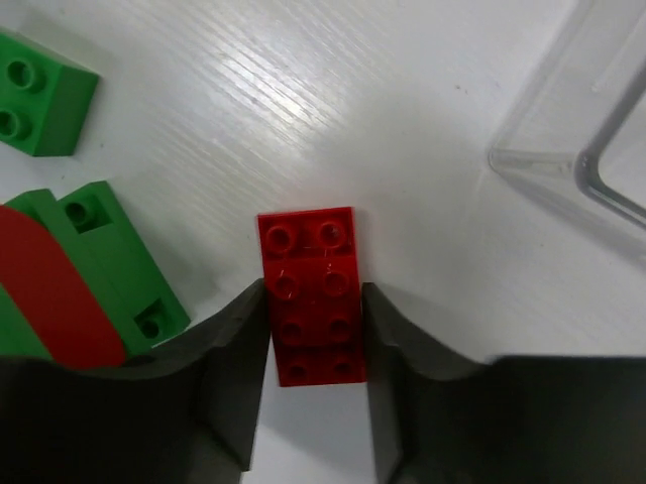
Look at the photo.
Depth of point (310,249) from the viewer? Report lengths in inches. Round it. Approx. 5 in
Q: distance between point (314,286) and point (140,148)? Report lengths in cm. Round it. Approx. 8 cm
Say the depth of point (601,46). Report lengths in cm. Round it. Approx. 13 cm
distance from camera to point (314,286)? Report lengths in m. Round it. Approx. 0.13 m
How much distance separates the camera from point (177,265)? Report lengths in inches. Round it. Approx. 6 in
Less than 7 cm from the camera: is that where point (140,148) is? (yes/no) No
